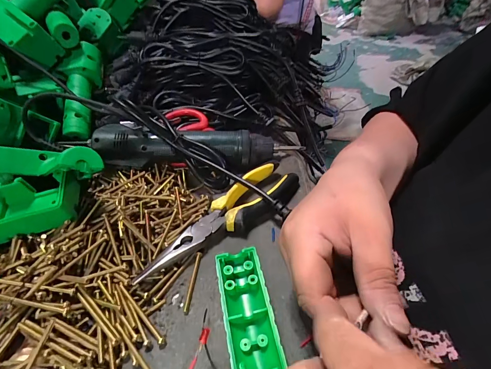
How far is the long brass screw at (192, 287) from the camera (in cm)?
24.6
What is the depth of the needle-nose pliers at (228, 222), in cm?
28.6
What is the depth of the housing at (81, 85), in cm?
41.7
